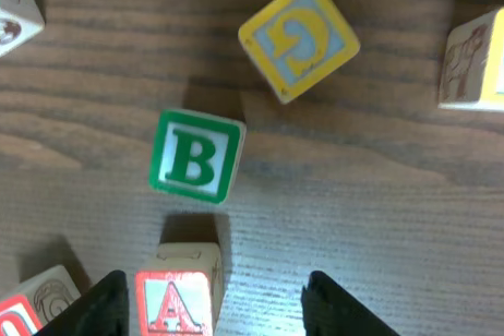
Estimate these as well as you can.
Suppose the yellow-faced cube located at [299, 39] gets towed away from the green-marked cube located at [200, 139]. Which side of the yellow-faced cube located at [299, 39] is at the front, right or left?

right

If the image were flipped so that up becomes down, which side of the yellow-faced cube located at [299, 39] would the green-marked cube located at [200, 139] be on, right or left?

left

